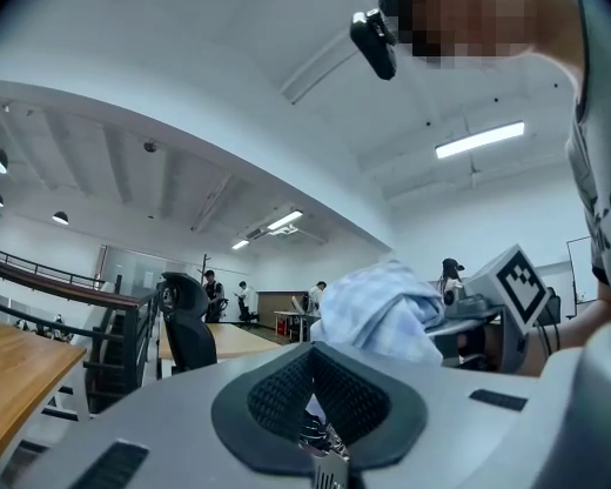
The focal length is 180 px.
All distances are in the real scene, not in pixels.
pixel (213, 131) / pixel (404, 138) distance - 2.6 metres
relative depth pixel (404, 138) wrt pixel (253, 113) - 0.8 metres
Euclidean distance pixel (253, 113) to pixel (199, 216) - 4.4 metres
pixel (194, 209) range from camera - 4.8 metres
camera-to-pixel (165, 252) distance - 4.9 metres
